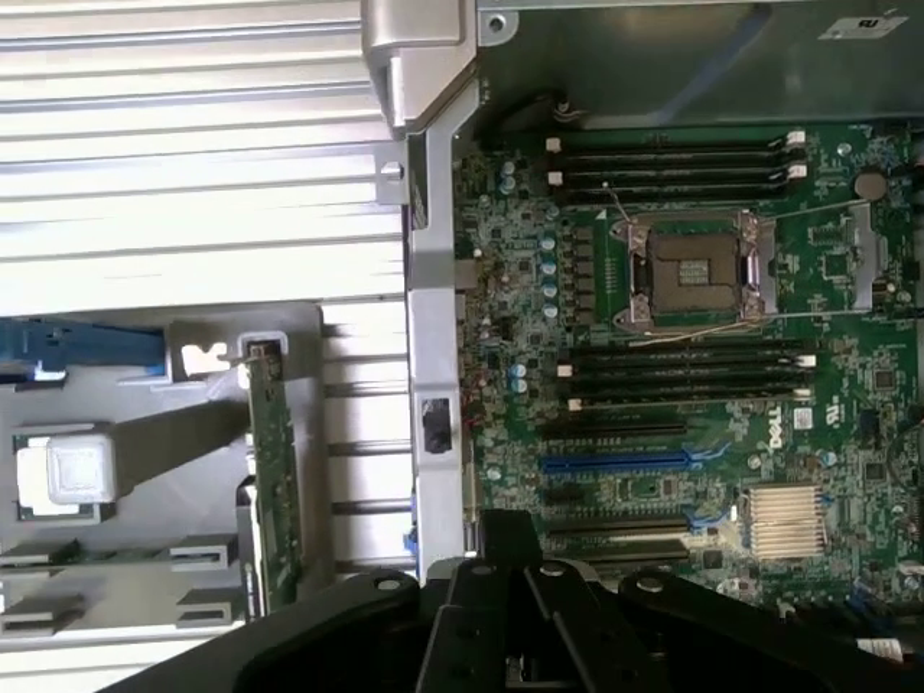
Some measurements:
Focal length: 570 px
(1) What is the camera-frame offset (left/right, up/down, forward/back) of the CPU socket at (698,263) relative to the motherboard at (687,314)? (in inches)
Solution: Right 0.3 inches, up 1.2 inches, back 0.0 inches.
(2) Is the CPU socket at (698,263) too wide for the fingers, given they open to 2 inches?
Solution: Yes.
